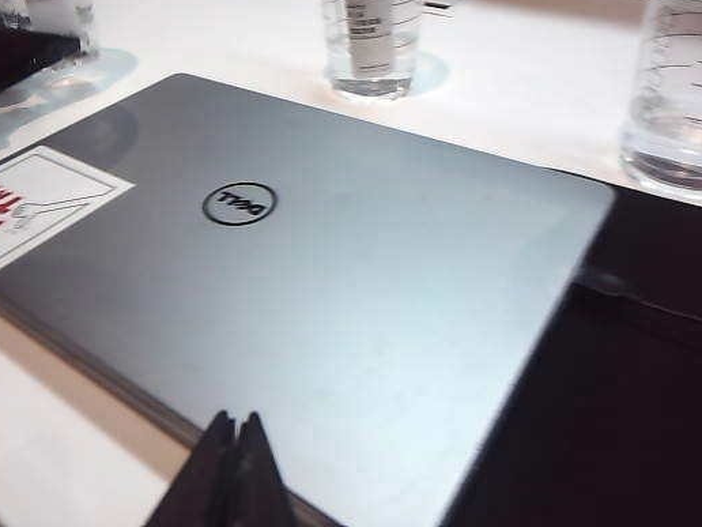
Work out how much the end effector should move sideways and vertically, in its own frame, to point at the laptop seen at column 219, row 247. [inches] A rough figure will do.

It's 1 inch to the left and 4 inches down in the gripper's frame.

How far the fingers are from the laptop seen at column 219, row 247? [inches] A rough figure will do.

Around 8 inches, I'd say.

